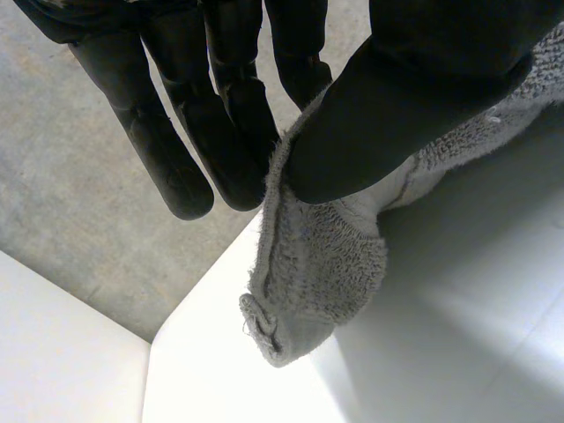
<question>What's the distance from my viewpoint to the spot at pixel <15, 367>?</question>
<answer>roughly 39.5 centimeters</answer>
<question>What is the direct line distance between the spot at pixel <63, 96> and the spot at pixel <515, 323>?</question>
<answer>roughly 65.5 centimeters</answer>
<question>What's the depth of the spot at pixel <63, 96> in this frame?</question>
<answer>roughly 55.5 centimeters</answer>
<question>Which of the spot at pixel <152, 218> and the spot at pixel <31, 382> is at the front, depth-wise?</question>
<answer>the spot at pixel <31, 382></answer>
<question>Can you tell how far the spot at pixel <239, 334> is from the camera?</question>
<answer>roughly 39.7 centimeters</answer>
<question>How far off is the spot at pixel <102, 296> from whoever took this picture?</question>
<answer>roughly 62.3 centimeters</answer>
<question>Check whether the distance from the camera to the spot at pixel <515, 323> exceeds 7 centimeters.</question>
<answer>yes</answer>
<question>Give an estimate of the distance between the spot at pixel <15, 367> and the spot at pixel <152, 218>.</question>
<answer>roughly 29.5 centimeters</answer>
